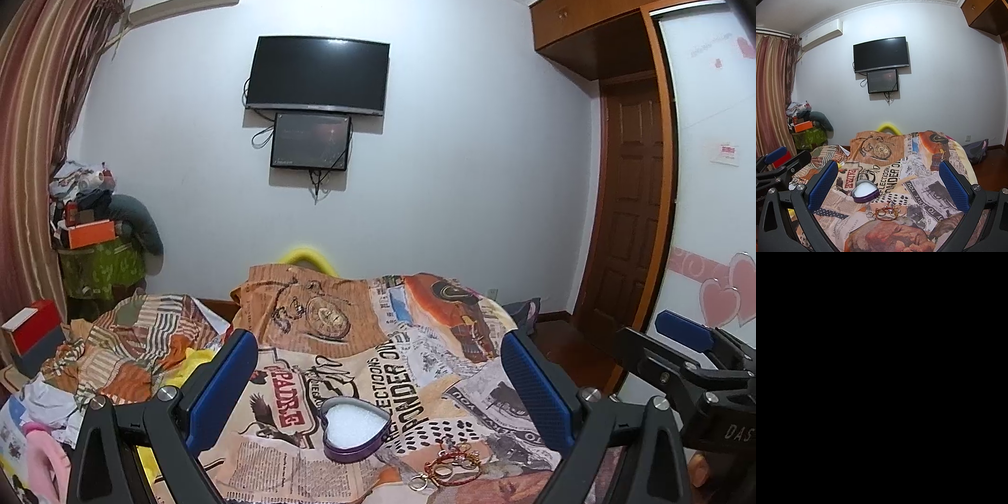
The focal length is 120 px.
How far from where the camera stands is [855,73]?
5.152 feet

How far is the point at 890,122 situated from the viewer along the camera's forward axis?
5.419ft

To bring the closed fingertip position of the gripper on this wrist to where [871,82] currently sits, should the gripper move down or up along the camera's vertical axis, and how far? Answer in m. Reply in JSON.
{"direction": "up", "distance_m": 0.600}

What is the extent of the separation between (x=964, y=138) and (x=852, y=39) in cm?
227.5

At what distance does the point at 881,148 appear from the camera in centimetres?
82.7

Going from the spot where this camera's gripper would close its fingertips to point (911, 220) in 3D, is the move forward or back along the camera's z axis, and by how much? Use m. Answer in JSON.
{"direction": "forward", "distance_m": 0.105}

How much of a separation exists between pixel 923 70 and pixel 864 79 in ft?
2.617

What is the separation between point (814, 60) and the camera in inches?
64.59

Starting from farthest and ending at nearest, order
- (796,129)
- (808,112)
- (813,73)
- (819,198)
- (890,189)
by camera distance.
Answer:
1. (813,73)
2. (808,112)
3. (796,129)
4. (890,189)
5. (819,198)

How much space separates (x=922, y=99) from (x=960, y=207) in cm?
155.0

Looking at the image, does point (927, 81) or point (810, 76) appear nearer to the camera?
point (927, 81)

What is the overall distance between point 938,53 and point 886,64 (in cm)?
73.7

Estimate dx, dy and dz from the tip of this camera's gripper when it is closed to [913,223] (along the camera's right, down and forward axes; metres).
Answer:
(0.069, 0.206, 0.091)

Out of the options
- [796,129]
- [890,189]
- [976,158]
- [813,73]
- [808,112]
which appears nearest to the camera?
[890,189]

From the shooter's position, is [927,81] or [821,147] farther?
[927,81]

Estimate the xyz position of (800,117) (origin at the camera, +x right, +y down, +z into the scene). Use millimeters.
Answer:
(-1201, -134, 1459)

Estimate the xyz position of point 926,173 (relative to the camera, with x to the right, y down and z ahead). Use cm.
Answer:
(19.4, 20.8, 47.4)

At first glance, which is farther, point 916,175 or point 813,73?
point 813,73

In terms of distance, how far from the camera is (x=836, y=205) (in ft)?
1.118

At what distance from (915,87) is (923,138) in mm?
834

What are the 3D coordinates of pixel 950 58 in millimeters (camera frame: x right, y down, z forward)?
(914, -927, 1241)

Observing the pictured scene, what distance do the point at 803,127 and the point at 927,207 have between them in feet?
5.592

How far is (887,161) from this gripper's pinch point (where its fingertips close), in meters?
0.643

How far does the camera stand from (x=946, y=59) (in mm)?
1259

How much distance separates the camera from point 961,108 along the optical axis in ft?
4.556

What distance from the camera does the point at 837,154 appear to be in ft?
3.739

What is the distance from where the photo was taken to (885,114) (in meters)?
1.641
